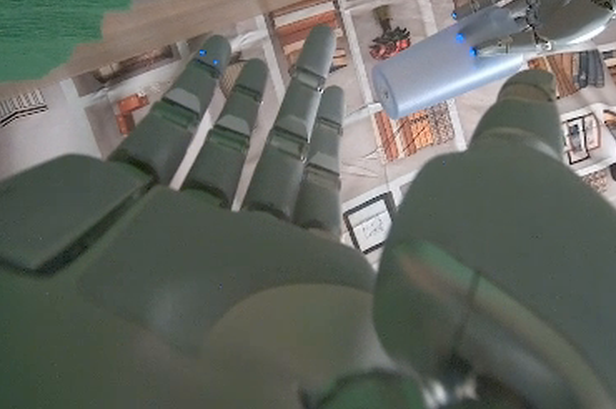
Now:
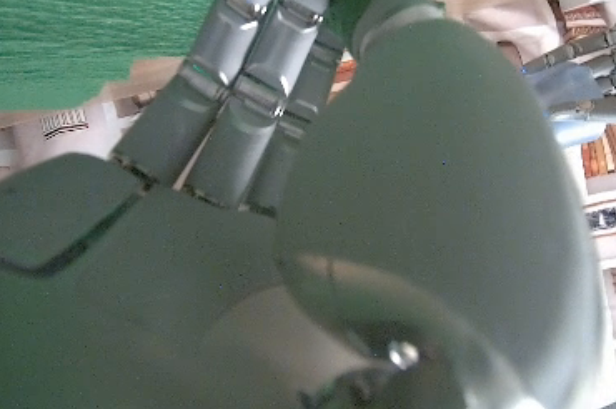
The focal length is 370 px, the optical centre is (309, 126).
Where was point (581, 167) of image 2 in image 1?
hidden
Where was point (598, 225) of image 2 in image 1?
hidden
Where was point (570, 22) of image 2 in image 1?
out of view
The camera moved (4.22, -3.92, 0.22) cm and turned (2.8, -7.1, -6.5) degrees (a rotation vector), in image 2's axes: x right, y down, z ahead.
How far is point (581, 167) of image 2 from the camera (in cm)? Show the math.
In image 1: hidden, so can't triangulate
Estimated depth: about 79.7 cm
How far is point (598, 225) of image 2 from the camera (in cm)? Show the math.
In image 1: hidden, so can't triangulate
Estimated depth: about 80.2 cm
